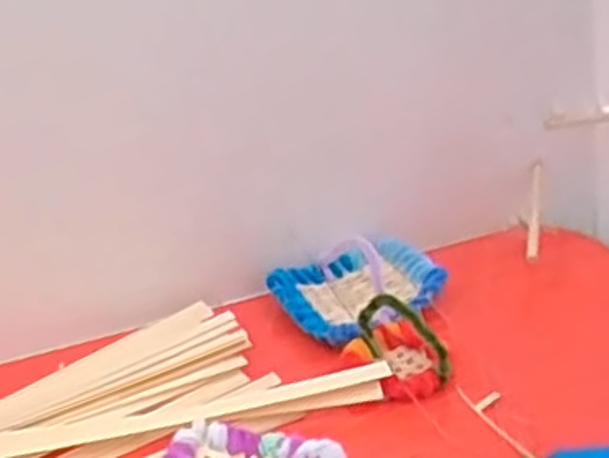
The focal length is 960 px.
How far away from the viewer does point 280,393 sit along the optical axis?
52.3cm

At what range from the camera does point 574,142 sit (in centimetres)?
70.4

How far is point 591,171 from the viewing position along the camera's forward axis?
27.59 inches

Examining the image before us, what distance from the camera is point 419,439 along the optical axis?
1.620ft

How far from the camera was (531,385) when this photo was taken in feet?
1.80

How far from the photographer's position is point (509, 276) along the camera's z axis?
0.62m

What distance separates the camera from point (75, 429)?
0.50 m

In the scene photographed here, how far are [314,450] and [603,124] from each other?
330 millimetres

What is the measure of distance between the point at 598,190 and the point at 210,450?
14.12 inches

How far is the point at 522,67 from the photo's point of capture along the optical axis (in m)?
0.65

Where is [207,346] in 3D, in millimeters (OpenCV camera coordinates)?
(-57, 69, 555)

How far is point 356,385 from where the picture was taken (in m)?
0.52

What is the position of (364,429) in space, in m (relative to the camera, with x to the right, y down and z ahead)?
(0.032, 0.107, 0.506)

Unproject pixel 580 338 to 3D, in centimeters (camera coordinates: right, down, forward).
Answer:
(15.8, 6.5, 57.1)
